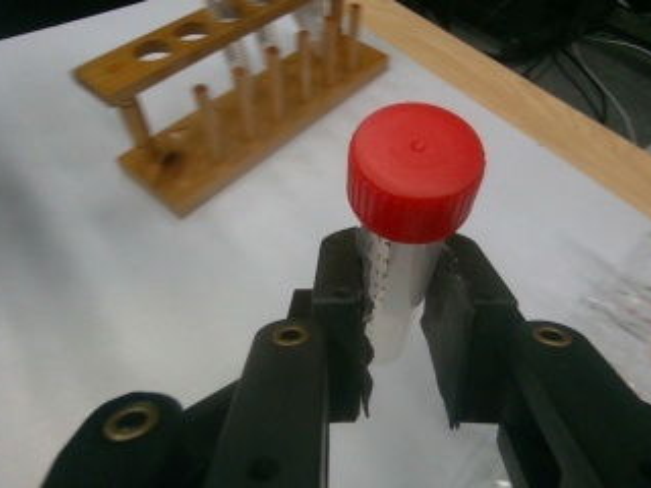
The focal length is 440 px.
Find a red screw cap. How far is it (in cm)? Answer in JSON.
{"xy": [416, 149], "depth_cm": 5.4}
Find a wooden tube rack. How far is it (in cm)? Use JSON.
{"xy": [186, 159], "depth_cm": 31.1}
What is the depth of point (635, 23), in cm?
174.1
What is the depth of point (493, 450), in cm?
22.1
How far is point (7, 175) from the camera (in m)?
0.314
